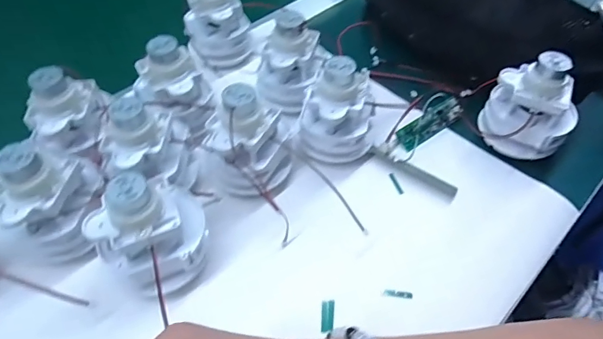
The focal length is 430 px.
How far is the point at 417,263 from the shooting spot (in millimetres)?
318

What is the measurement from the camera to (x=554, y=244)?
0.332 metres

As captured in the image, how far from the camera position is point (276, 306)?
296 millimetres

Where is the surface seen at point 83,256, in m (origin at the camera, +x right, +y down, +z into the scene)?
(-0.159, 0.064, 0.313)

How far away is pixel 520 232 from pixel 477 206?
0.037m

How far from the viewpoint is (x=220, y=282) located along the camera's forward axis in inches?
11.96

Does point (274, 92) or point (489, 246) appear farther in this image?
point (274, 92)

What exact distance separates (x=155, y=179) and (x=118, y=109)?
5.8 cm

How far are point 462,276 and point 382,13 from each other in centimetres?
29.5

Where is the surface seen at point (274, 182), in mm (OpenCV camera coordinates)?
(-22, 11, 344)

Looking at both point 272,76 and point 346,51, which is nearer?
point 272,76

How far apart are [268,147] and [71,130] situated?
157mm

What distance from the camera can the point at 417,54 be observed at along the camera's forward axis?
1.480 feet

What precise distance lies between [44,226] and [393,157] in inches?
10.75

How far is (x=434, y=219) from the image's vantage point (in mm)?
342

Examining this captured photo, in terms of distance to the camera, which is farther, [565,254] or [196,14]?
[565,254]

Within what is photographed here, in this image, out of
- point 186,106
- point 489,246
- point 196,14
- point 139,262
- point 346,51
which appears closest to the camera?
point 139,262

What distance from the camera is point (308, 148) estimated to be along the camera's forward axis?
0.366m

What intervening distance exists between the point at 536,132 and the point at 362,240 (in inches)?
6.93

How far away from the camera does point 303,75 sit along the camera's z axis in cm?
38.7

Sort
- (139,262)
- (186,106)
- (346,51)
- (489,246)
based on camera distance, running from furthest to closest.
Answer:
(346,51) > (186,106) > (489,246) > (139,262)

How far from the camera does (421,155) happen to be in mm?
384

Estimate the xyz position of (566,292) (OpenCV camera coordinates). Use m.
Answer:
(0.359, 0.166, 0.579)
